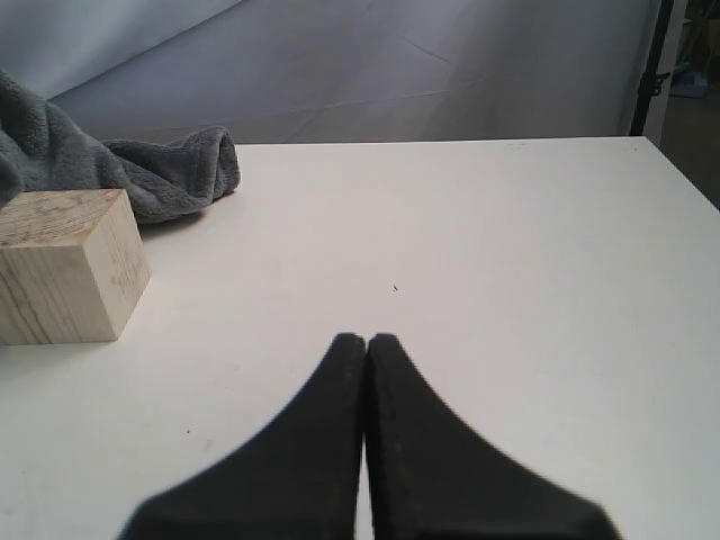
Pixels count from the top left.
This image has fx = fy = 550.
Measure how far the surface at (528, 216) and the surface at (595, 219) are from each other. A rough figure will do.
5 cm
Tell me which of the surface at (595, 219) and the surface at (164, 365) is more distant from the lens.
the surface at (595, 219)
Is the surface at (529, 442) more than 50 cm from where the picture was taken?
nope
